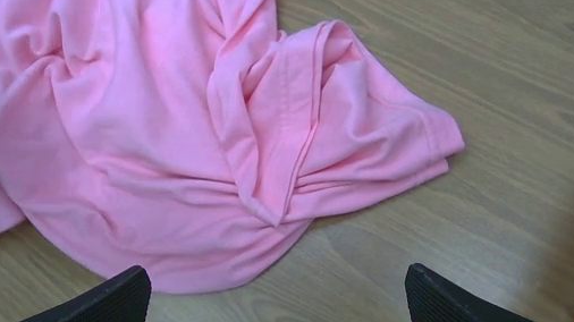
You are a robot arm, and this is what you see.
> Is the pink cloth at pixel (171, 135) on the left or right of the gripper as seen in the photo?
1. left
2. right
1. left
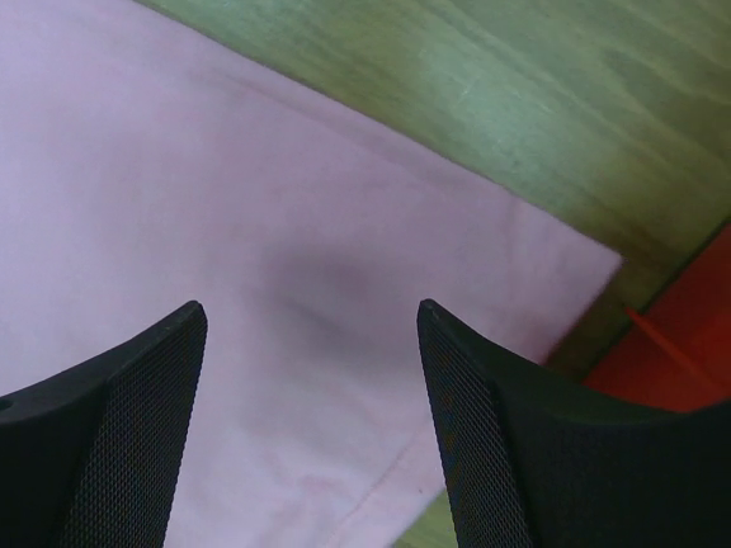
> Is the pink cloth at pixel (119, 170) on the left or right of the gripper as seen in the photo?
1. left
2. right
1. left
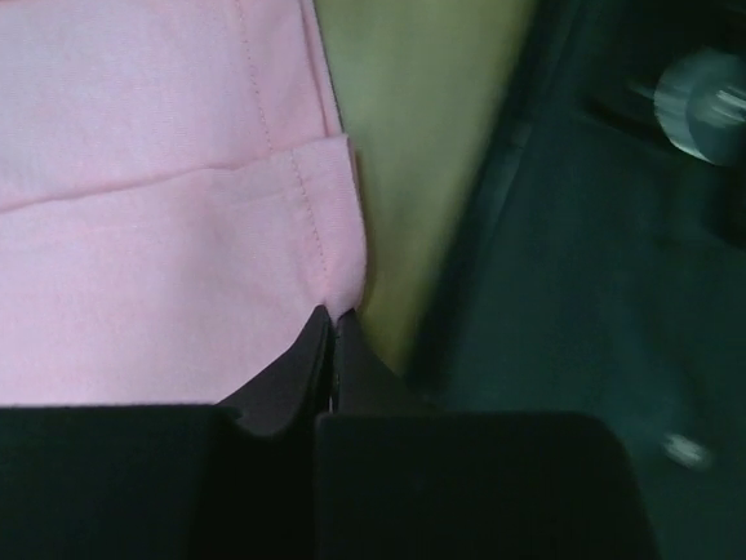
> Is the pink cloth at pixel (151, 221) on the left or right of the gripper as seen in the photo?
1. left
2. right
1. left
